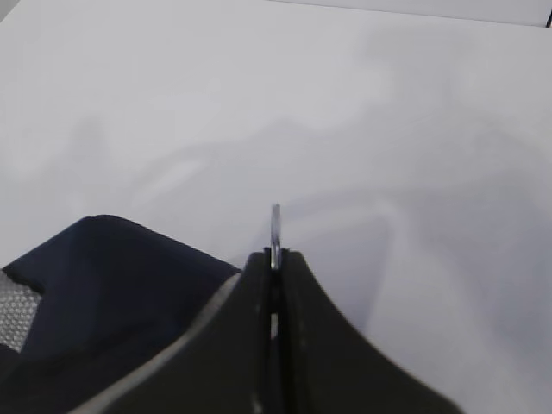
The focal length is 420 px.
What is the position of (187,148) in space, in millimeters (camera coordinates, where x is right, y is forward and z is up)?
(-91, 426, 43)

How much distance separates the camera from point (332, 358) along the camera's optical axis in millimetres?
70

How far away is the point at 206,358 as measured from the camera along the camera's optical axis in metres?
0.07

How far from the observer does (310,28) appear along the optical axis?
455 millimetres

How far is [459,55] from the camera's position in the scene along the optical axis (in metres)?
0.39

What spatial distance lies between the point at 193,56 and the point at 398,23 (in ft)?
0.74

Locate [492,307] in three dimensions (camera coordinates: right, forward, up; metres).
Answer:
(0.148, 0.294, -0.080)

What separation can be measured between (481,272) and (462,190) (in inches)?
2.62

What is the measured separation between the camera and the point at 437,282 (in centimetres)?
31.0

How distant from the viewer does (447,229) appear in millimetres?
325

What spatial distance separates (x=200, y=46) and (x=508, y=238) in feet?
1.22

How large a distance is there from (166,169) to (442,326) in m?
0.28

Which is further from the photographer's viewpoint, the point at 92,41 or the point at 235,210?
the point at 92,41

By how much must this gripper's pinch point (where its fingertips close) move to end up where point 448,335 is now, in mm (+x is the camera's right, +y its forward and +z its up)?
(118, 172, -73)

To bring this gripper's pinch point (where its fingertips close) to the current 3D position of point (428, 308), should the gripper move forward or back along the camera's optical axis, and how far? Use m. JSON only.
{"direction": "forward", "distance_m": 0.183}

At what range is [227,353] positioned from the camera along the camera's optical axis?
7.1cm

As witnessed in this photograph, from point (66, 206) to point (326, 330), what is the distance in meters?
0.41

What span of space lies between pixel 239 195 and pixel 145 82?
20.0 centimetres

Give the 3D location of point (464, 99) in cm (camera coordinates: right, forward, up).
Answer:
(16.2, 37.0, 8.0)

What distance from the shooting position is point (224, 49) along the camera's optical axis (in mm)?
475

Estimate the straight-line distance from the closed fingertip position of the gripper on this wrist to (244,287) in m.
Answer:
0.03

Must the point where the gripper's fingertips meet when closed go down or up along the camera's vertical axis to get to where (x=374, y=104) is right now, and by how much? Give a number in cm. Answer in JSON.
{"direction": "up", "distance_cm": 10.5}

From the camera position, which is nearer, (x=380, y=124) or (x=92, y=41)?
(x=380, y=124)

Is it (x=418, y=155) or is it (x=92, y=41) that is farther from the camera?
(x=92, y=41)

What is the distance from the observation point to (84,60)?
0.53m
